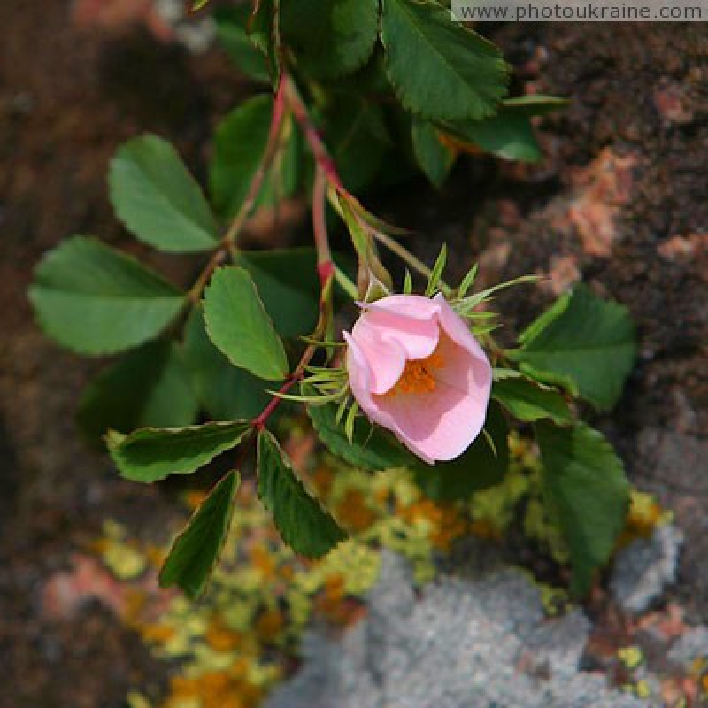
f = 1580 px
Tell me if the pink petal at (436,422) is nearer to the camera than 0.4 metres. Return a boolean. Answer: true
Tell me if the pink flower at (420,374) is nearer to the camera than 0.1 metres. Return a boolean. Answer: false
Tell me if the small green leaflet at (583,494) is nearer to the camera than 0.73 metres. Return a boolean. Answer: true
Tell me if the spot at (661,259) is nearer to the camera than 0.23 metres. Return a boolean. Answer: false
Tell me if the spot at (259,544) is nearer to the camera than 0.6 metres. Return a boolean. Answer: true
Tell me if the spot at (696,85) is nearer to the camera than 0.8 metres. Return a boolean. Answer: true
